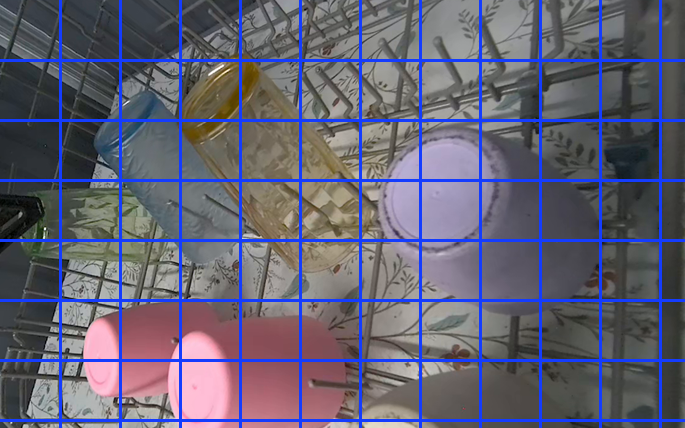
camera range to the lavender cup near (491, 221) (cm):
17.0
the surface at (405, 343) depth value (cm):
32.2
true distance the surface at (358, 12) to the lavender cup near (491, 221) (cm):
34.7
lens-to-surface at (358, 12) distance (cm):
45.5
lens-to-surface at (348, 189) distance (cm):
29.7
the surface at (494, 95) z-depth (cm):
33.7
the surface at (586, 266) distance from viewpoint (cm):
23.3
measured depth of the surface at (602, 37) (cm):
32.6
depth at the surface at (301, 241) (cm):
29.5
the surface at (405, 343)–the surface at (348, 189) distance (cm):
11.6
